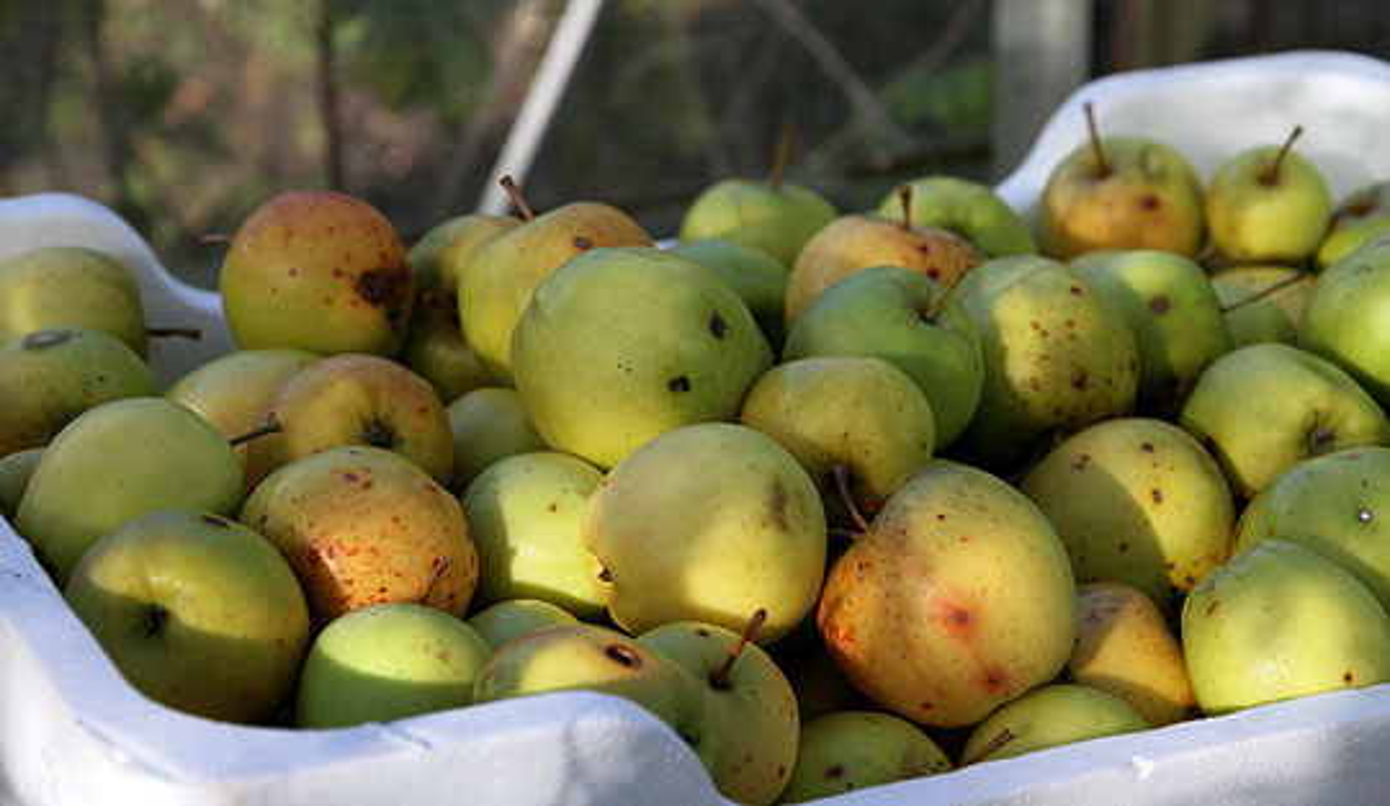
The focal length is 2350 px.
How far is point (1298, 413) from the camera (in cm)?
74.6
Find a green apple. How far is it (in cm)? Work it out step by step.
Position in the image: (951, 598)
Edges: (868, 693), (1033, 506)
Apparent size = sqrt((1033 - 868)**2 + (693 - 506)**2) = 249 px
Actual size ~ 6.8 cm
Depth = focal length * actual size / apparent size = 2350 * 6.8 / 249 = 64.2 cm
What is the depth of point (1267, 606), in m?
0.638
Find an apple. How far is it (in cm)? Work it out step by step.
Position in the image: (194, 614)
Edges: (91, 549), (297, 675)
Apparent size = sqrt((297 - 91)**2 + (675 - 549)**2) = 241 px
Actual size ~ 6.1 cm
Depth = focal length * actual size / apparent size = 2350 * 6.1 / 241 = 59.5 cm
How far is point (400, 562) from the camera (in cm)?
62.8
